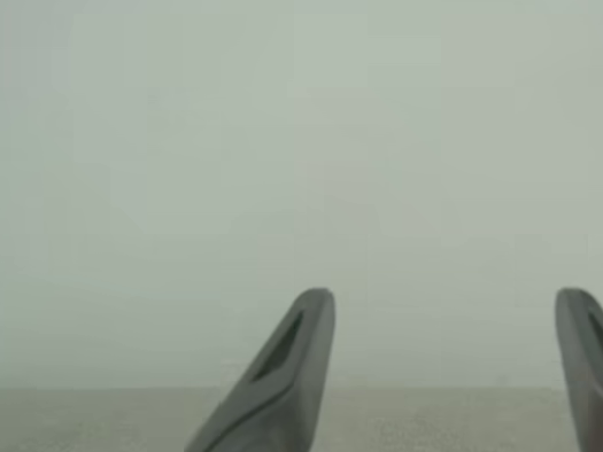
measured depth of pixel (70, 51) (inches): 30.1
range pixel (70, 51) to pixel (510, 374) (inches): 25.9
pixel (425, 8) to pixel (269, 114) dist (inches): 8.4
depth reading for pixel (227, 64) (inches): 27.6
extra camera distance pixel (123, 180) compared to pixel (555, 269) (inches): 6.4
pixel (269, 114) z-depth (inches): 27.4
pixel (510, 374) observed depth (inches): 25.8
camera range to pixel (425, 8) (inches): 24.2
